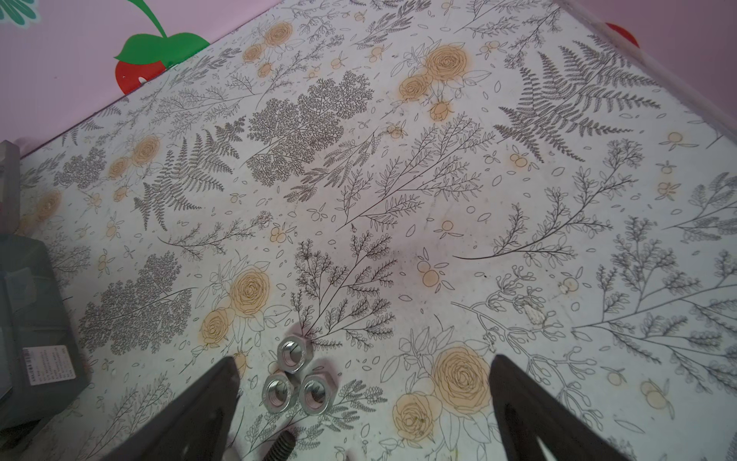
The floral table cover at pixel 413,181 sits 16.8 cm from the gripper's fingertips.
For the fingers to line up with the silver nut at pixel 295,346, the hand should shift 5.5 cm left.
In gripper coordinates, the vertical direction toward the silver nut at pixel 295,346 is down.
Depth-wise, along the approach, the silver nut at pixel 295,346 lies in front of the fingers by 7.9 cm.
